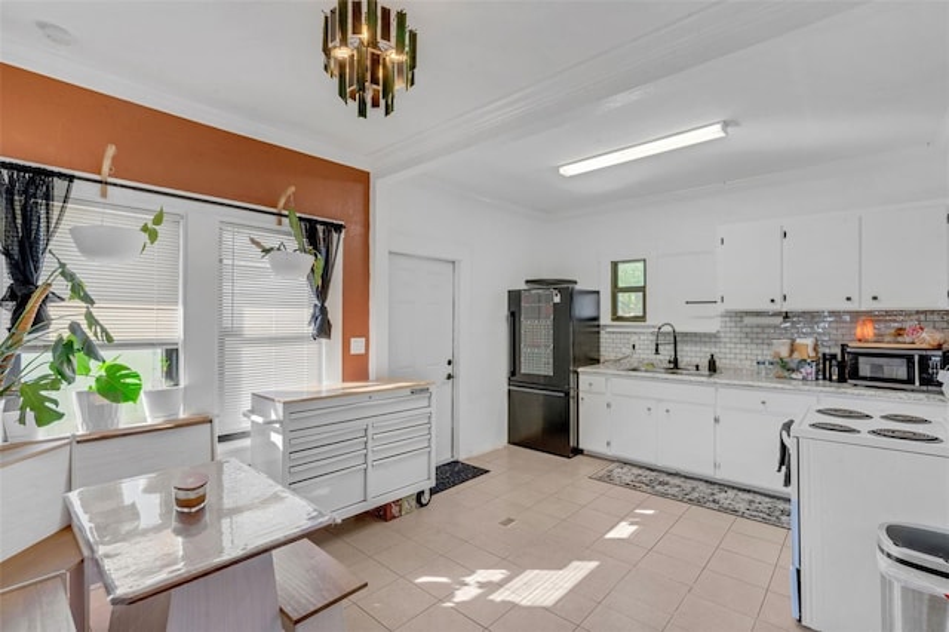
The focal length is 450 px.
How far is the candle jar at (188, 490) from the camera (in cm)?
142.7
